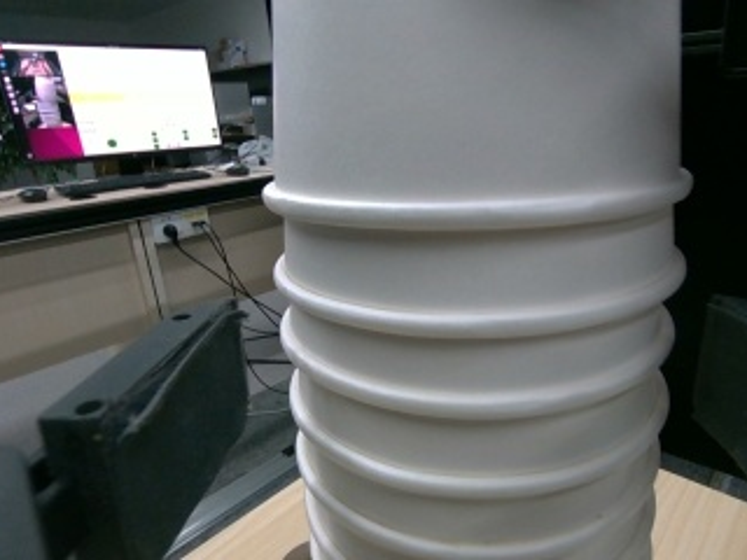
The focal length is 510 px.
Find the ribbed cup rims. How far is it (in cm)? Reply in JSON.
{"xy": [479, 351], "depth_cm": 6.5}
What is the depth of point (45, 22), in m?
5.265
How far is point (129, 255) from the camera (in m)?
1.422
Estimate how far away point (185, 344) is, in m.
0.077
